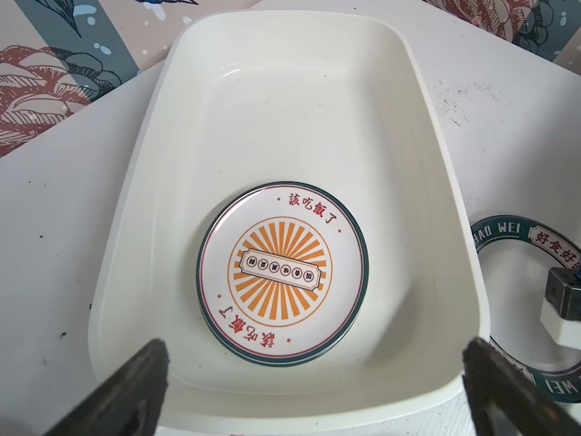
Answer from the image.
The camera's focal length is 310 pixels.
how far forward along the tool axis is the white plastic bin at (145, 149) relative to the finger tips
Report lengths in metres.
0.24 m.
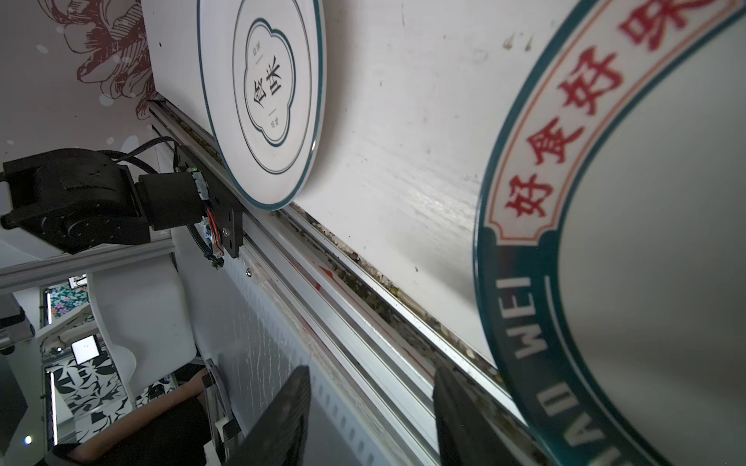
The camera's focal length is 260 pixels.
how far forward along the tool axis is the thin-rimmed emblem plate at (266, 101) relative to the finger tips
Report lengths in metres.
0.15 m.
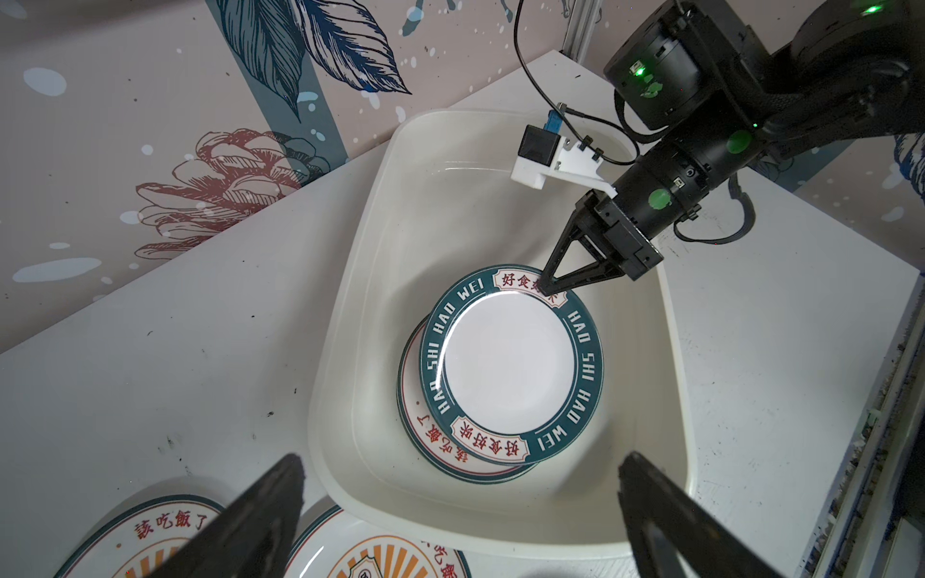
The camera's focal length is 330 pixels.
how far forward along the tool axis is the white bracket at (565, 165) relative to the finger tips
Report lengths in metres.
0.23 m.
